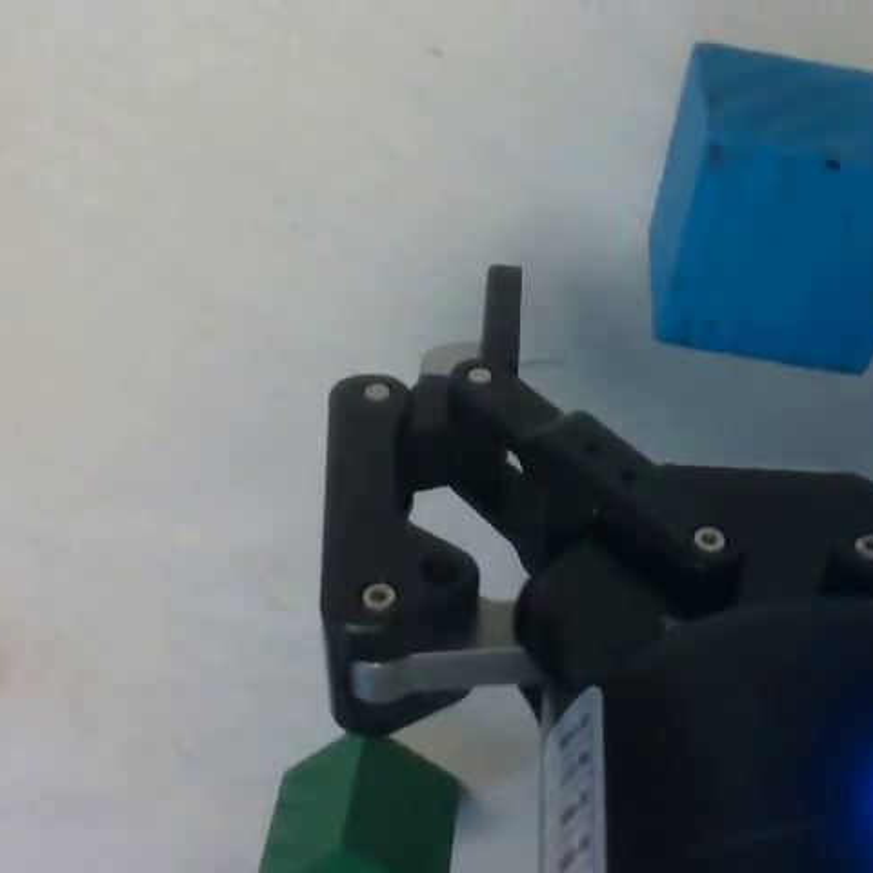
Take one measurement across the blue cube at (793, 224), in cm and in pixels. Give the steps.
Physical size ≈ 6.8 cm
Endpoints: (769, 361), (823, 64)
Size in the image = sqrt((823 - 769)^2 + (361 - 64)^2) = 302 px
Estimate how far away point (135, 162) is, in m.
0.272
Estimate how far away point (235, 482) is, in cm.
33.7
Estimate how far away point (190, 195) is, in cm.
27.7
